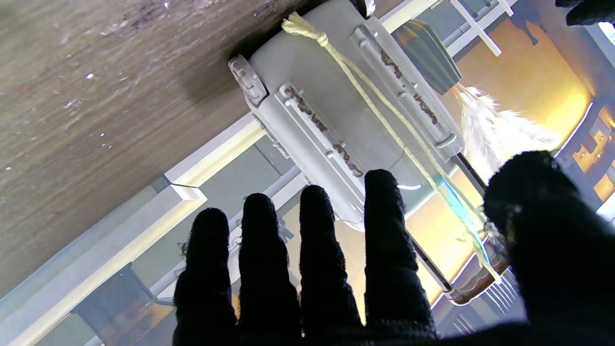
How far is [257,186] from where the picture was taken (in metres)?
0.554

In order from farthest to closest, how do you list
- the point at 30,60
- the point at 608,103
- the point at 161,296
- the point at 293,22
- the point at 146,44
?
the point at 608,103
the point at 161,296
the point at 293,22
the point at 146,44
the point at 30,60

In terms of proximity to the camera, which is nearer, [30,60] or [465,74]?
[30,60]

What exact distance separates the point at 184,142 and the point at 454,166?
412 millimetres

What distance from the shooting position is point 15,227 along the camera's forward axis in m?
0.286

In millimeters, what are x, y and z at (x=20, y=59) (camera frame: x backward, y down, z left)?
(-143, -66, 158)

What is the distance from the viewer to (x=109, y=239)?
0.473m

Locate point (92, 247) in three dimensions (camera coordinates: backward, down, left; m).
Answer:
(-0.464, 0.126, 0.381)

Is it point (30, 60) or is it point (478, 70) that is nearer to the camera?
point (30, 60)

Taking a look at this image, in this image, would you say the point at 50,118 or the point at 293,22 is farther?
the point at 293,22

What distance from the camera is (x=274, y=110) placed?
321 millimetres

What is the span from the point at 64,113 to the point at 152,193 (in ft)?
1.112

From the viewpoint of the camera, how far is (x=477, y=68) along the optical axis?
604 millimetres

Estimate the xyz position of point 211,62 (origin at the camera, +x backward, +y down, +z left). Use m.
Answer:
(-0.290, -0.127, 0.104)

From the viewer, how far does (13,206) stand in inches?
9.89

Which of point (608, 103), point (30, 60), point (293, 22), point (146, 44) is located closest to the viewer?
point (30, 60)

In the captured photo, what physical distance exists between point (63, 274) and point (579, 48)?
4.056 ft

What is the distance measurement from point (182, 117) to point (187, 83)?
0.073 m

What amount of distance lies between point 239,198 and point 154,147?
20.5cm

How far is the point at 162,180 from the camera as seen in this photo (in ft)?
1.691

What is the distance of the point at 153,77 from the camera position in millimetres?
241

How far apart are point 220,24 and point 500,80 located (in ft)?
2.141

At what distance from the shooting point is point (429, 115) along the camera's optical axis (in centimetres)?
32.3
